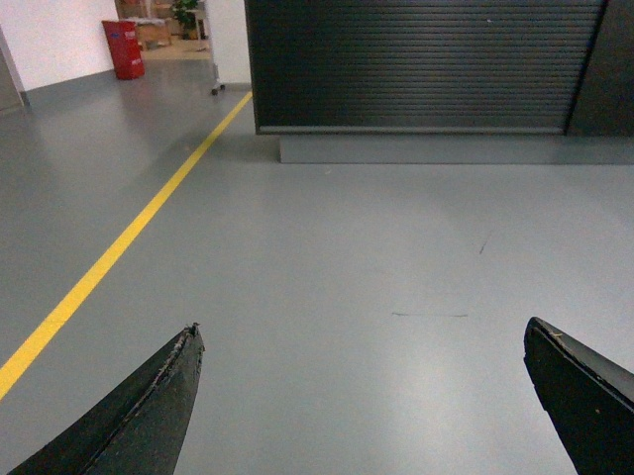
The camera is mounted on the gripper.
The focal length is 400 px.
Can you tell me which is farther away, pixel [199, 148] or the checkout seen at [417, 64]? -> pixel [199, 148]
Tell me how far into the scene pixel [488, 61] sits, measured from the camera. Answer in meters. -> 1.569 meters
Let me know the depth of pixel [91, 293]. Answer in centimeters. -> 101.7 centimeters
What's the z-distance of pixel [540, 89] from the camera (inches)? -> 63.8 inches
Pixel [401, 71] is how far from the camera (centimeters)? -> 158.7 centimeters
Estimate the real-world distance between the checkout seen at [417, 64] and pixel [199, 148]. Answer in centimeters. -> 113.2 centimeters
